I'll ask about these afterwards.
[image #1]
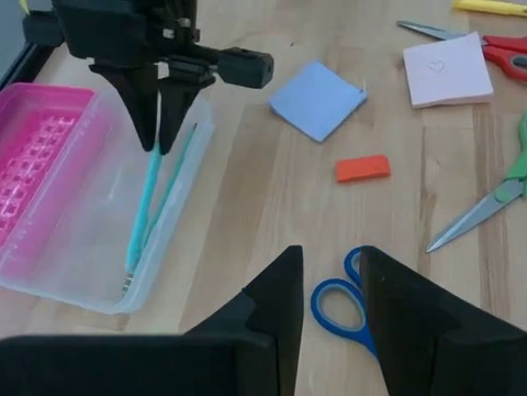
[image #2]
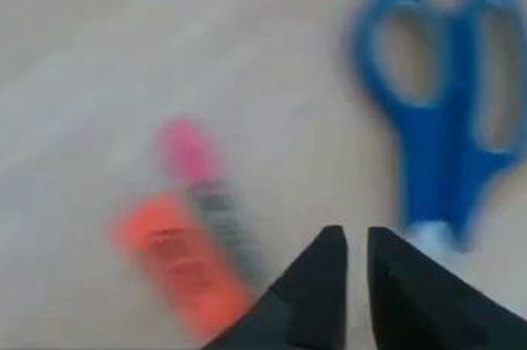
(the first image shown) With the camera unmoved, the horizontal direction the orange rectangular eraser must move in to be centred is left.
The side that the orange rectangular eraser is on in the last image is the left.
